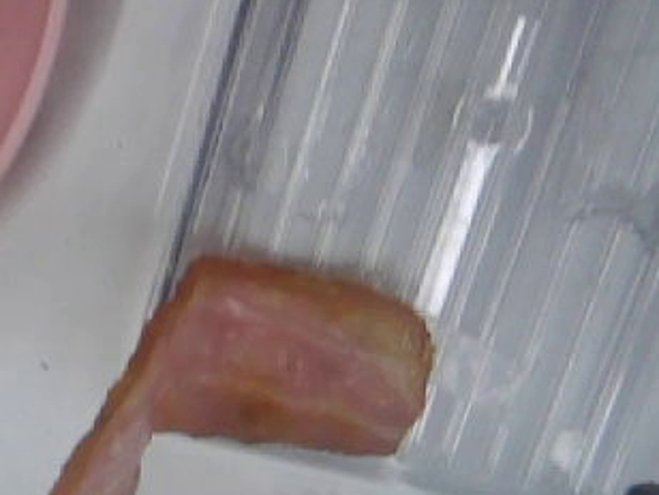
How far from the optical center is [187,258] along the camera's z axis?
0.244 metres

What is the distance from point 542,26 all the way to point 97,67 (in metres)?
0.098

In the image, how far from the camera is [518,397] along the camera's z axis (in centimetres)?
26.3

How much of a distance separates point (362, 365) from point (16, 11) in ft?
0.357

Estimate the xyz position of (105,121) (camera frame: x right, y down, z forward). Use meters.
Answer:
(-0.050, -0.028, 0.235)

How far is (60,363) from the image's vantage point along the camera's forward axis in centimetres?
24.3

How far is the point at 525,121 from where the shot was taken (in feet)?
0.818

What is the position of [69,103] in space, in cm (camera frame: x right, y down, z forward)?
(-5.7, -3.2, 23.3)

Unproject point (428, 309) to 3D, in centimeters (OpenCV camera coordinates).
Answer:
(2.3, 1.5, 25.5)

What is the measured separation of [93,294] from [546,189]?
107 mm

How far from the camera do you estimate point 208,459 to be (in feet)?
0.831

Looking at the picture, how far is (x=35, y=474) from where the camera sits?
0.248m

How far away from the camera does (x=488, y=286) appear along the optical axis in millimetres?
256

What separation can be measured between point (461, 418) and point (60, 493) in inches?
4.80

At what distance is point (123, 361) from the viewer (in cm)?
24.6

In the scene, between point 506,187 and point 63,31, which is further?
point 506,187

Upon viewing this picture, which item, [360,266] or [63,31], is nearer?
[63,31]

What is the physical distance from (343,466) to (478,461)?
0.033 meters

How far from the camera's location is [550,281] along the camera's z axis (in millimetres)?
258

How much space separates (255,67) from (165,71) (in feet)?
0.065
